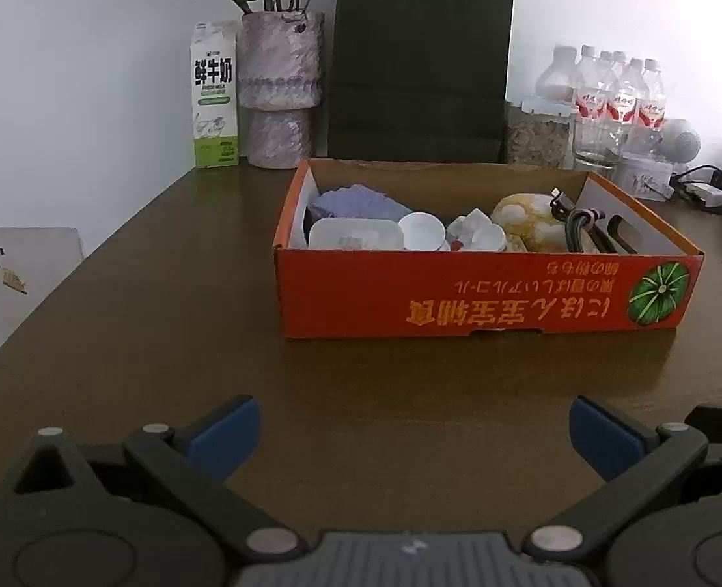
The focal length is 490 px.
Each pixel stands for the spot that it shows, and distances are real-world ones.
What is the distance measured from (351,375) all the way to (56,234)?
0.937m

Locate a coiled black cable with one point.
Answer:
(583, 227)

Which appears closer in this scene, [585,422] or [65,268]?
[585,422]

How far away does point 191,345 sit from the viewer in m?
0.339

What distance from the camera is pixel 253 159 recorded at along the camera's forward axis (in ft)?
2.409

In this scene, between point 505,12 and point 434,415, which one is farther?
point 505,12

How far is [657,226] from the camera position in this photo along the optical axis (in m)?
0.380

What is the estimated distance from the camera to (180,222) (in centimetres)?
54.0

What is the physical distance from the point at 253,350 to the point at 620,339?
277 mm

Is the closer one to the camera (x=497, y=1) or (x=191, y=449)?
(x=191, y=449)

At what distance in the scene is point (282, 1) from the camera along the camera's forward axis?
653mm

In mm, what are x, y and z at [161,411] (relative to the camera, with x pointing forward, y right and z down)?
(281, -126, 73)

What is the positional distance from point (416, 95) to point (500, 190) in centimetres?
22.8

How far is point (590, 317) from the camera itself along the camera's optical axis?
13.35 inches

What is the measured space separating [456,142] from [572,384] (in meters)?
0.472

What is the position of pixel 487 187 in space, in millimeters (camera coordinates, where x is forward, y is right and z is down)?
(516, 138, -117)

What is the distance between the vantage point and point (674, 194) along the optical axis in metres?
0.701

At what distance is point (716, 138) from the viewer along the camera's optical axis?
2.372 ft
